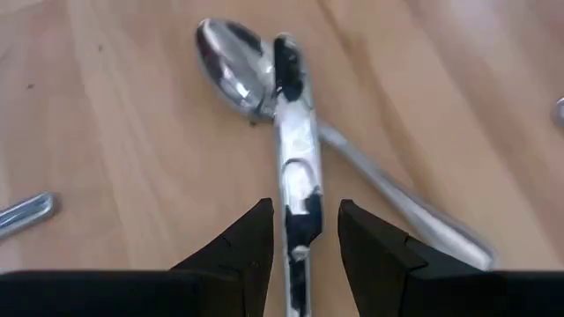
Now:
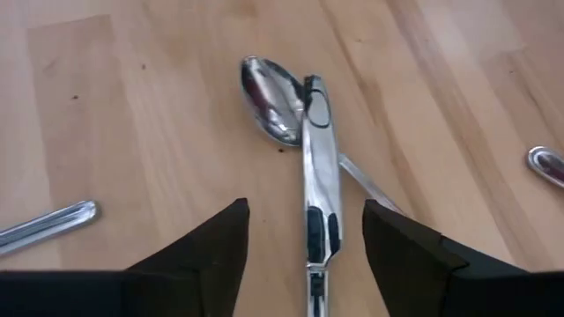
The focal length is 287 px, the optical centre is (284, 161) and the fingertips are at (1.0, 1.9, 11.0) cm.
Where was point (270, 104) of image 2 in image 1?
[232, 72]
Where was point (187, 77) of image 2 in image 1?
[147, 54]
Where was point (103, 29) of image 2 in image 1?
[57, 12]
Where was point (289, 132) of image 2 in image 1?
[259, 103]
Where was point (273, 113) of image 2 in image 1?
[238, 82]
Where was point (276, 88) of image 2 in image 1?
[238, 52]
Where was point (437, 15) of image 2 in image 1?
out of view
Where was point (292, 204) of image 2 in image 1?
[266, 183]
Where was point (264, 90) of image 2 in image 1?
[224, 55]
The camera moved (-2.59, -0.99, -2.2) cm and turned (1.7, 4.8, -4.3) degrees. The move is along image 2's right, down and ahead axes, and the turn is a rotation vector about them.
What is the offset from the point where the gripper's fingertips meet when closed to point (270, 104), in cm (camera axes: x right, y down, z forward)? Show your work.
In image 1: (232, 72)
Lens distortion: small
Without the rotation = (232, 72) rotated by (-1.7, -4.8, 4.3) degrees = (214, 75)
Shift in x = 214 - 270 = -56 px
Pixels from centre = 214 - 284 = -70 px
Depth = (focal length * move right - pixels from centre * move ahead) / shift = (287 * (-2.59) - (-70) * (-2.2)) / (-56) = (-743.33 - 154) / (-56) = -897.33 / (-56) = 16.0 cm
Right of the camera = (x - centre x) * depth / focal length = (270 - 284) * 16.0 / 287 = -0.8 cm
Down from the camera = (y - centre y) * depth / focal length = (104 - 161) * 16.0 / 287 = -3.2 cm
From the fingertips = (right, down, depth) - fingertips = (-0.8, -3.2, 16.0) - (1.0, 1.9, 11.0) = (-1.8, -5.1, 5.0) cm
Between the fingers? no
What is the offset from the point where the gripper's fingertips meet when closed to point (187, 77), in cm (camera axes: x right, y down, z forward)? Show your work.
In image 1: (147, 54)
Lens distortion: small
Without the rotation = (147, 54) rotated by (-1.7, -4.8, 4.3) degrees = (127, 48)
Shift in x = 127 - 187 = -60 px
Pixels from centre = 127 - 284 = -157 px
Depth = (focal length * move right - pixels from centre * move ahead) / shift = (287 * (-2.59) - (-157) * (-2.2)) / (-60) = (-743.33 - 345.4) / (-60) = -1088.73 / (-60) = 18.1 cm
Right of the camera = (x - centre x) * depth / focal length = (187 - 284) * 18.1 / 287 = -6.1 cm
Down from the camera = (y - centre y) * depth / focal length = (77 - 161) * 18.1 / 287 = -5.3 cm
From the fingertips = (right, down, depth) - fingertips = (-6.1, -5.3, 18.1) - (1.0, 1.9, 11.0) = (-7.1, -7.2, 7.1) cm
Between the fingers? no
